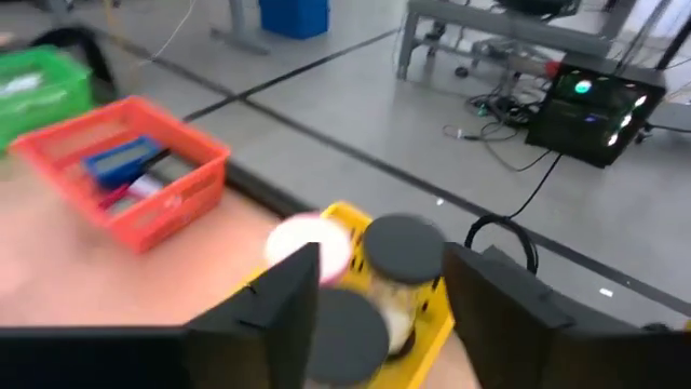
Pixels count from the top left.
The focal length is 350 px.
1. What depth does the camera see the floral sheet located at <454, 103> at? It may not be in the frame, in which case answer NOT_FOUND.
NOT_FOUND
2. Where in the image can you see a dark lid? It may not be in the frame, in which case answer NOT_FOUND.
<403, 243>
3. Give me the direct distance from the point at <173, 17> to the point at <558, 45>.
126.3 inches.
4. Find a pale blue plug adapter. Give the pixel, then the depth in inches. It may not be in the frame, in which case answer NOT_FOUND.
NOT_FOUND
